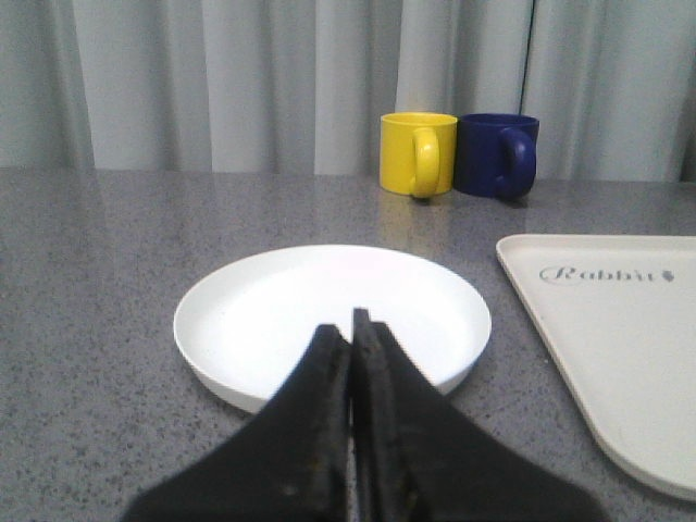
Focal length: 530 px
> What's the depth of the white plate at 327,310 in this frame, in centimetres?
35.6 cm
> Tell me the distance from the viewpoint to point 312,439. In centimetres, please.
7.3 cm
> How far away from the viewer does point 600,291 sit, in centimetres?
37.2 cm
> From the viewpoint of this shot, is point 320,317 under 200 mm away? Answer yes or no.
no
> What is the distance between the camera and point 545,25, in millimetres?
615 mm
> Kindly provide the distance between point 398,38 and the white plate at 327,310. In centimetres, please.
41.1 cm
